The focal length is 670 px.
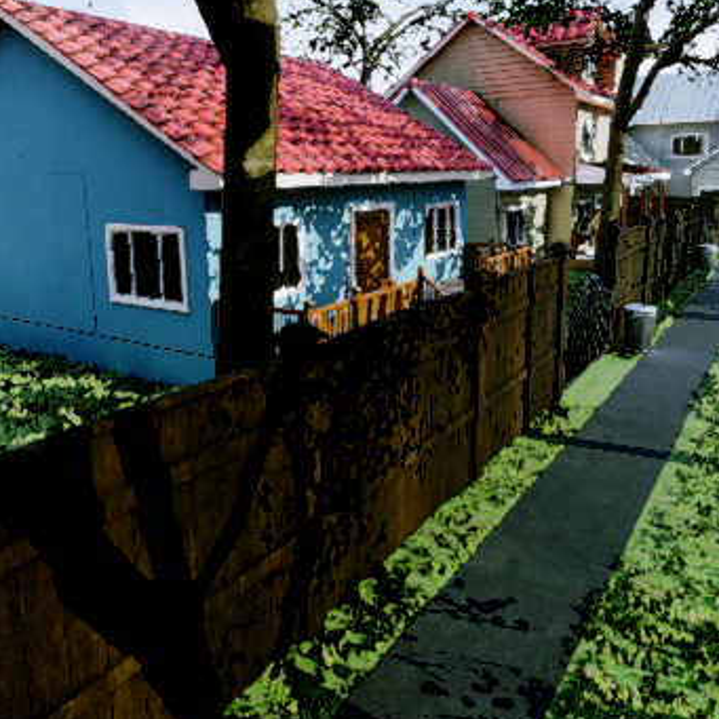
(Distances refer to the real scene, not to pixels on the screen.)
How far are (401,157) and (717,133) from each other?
3236 centimetres

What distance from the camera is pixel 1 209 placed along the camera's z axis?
527 inches

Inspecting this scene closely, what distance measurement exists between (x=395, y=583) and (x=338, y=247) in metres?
8.26

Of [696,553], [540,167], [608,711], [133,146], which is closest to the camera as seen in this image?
[608,711]

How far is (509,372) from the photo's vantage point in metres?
9.22

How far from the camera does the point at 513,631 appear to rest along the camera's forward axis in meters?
5.98

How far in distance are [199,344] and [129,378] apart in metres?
1.90

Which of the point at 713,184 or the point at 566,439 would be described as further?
the point at 713,184

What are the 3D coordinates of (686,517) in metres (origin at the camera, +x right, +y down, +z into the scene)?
(3.61, 1.70, 7.87)

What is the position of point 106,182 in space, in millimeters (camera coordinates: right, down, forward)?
(-4457, -3145, 11426)

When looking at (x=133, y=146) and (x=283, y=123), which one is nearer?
(x=133, y=146)

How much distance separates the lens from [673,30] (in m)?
21.2

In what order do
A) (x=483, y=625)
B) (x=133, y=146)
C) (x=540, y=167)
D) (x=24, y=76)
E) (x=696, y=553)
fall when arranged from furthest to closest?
1. (x=540, y=167)
2. (x=24, y=76)
3. (x=133, y=146)
4. (x=696, y=553)
5. (x=483, y=625)

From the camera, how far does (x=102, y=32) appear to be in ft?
41.6

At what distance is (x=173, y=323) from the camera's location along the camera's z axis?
37.1 ft

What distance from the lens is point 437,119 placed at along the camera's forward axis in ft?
70.3

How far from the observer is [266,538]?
515 cm

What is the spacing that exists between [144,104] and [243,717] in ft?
28.9

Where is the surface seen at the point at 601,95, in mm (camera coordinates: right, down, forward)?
(9493, -10445, 25971)

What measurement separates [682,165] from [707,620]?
4008 cm

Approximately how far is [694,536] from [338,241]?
8.40 meters

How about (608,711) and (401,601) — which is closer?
(608,711)

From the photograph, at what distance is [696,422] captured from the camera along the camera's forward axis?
34.8 ft
